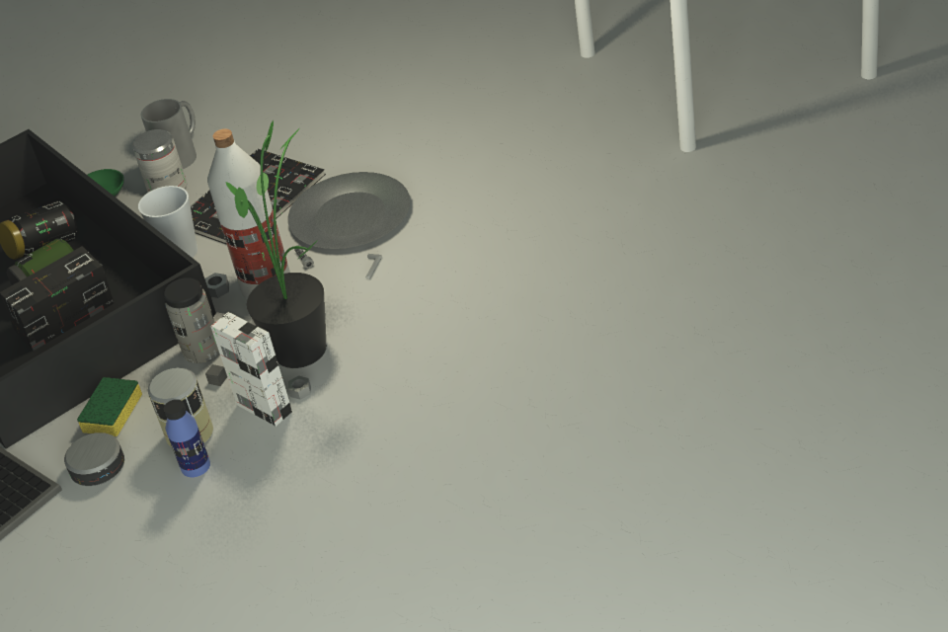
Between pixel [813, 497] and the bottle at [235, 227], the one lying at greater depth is the bottle at [235, 227].
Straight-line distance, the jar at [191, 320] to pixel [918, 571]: 1.16 m.
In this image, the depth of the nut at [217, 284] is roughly 2.69 m.
